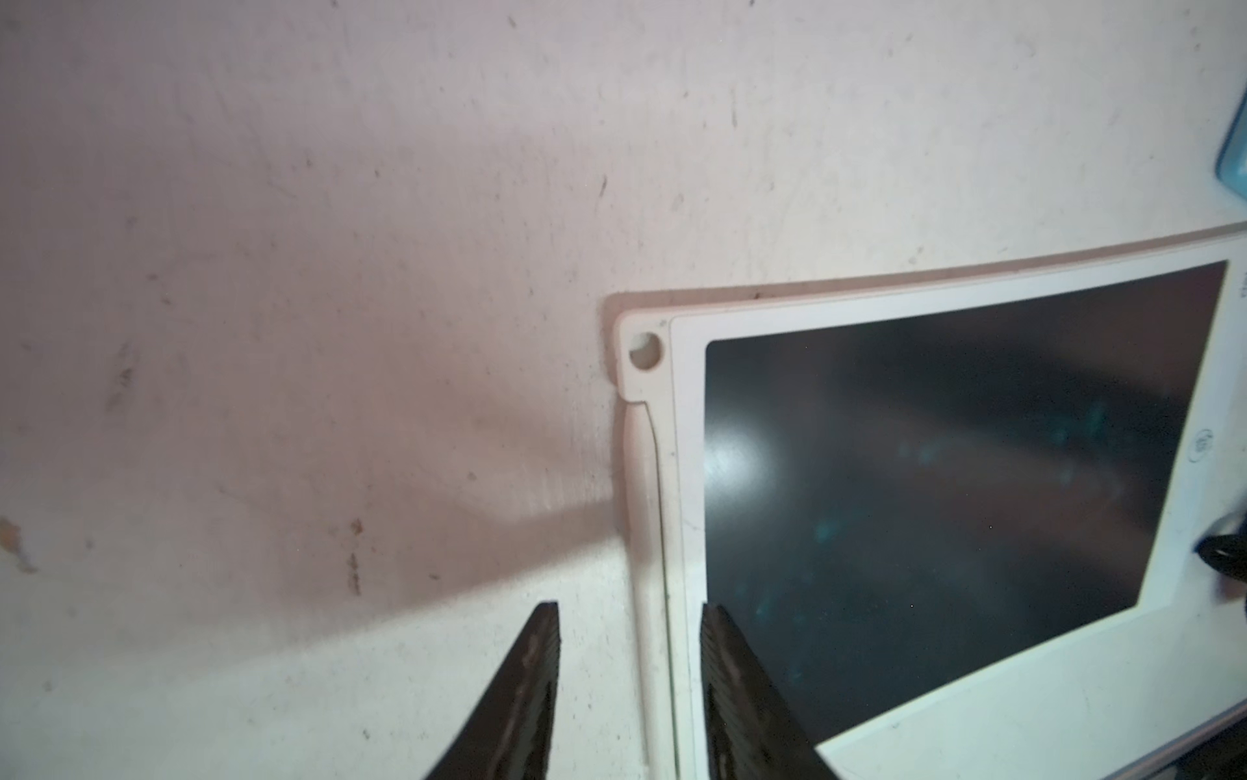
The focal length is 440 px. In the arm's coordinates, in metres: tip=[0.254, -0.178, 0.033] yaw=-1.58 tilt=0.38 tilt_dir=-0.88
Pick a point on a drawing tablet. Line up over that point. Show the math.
Drawing tablet: pixel (946, 485)
Spot straight below the gripper: (599, 569)
Gap right in the image ≈ 0.114 m
Gap up in the image ≈ 0.009 m
Image right, in the arm's axes = (cos(yaw), sin(yaw)) = (cos(-1.58), sin(-1.58)) = (-0.009, -1.000)
Image up, in the arm's axes = (-sin(yaw), cos(yaw)) = (1.000, -0.009)
Move = gap right × image right + gap up × image up = 0.114 × (-0.009, -1.000) + 0.009 × (1.000, -0.009) = (0.008, -0.114) m
New position = tip + move = (0.254, -0.178) + (0.008, -0.114) = (0.262, -0.292) m
Distance to move = √(0.008² + (-0.114)²) = 0.114 m
Lined up before the move (within 0.02 m)? 0.114 ≥ 0.02, so no
